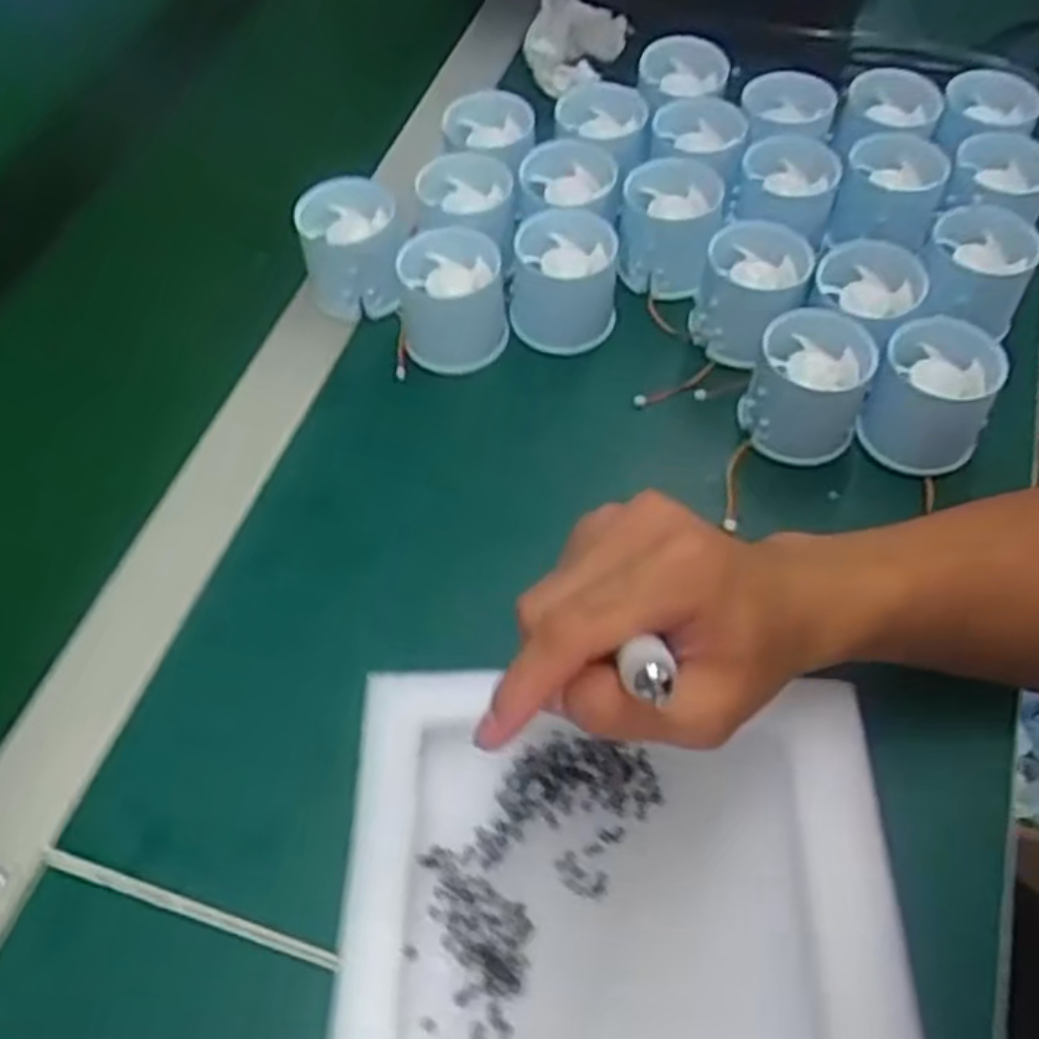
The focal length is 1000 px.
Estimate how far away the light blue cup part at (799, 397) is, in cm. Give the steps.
Edge pixels: (836, 311), (779, 463)
Actual size ~ 7.6 cm
Size in pixels = sqrt((836 - 779)**2 + (463 - 311)**2) = 162 px
Depth = focal length * actual size / size in pixels = 1000 * 7.6 / 162 = 46.9 cm
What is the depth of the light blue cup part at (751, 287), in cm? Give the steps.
Edge pixels: (771, 223), (730, 368)
Actual size ~ 7.6 cm
Size in pixels = sqrt((771 - 730)**2 + (368 - 223)**2) = 151 px
Depth = focal length * actual size / size in pixels = 1000 * 7.6 / 151 = 50.3 cm
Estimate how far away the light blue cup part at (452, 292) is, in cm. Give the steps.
Edge pixels: (452, 226), (452, 375)
Actual size ~ 7.6 cm
Size in pixels = 375 - 226 = 149 px
Depth = focal length * actual size / size in pixels = 1000 * 7.6 / 149 = 51.0 cm
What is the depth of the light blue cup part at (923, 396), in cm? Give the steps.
Edge pixels: (965, 321), (898, 473)
Actual size ~ 7.7 cm
Size in pixels = sqrt((965 - 898)**2 + (473 - 321)**2) = 166 px
Depth = focal length * actual size / size in pixels = 1000 * 7.7 / 166 = 46.4 cm
